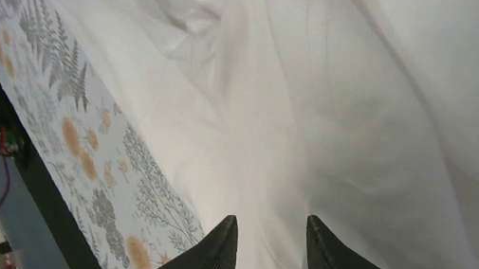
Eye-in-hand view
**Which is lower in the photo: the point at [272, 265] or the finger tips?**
the point at [272, 265]

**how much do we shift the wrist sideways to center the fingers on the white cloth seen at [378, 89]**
right by 1.5 inches

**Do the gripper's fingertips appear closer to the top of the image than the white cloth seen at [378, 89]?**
no

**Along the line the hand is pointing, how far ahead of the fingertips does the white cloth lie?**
1.1 inches

